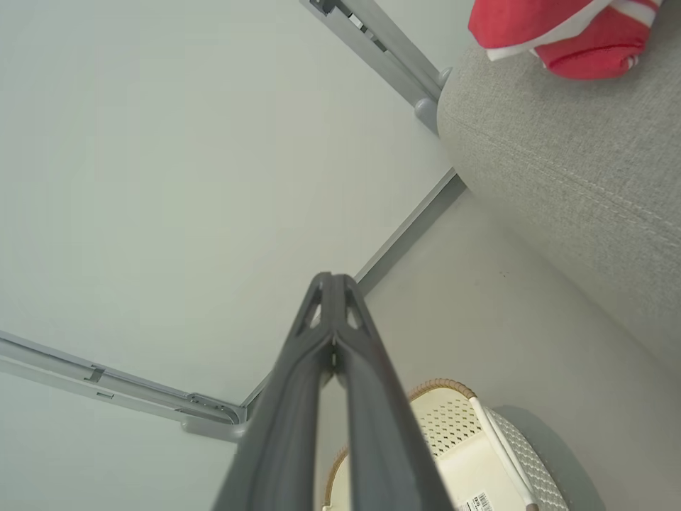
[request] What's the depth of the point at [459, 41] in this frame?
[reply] approx. 25.3in
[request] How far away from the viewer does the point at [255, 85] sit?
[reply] approx. 24.3in
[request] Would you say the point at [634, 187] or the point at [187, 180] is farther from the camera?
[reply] the point at [187, 180]
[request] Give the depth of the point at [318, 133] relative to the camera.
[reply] approx. 26.9in
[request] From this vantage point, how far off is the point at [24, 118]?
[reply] approx. 22.2in
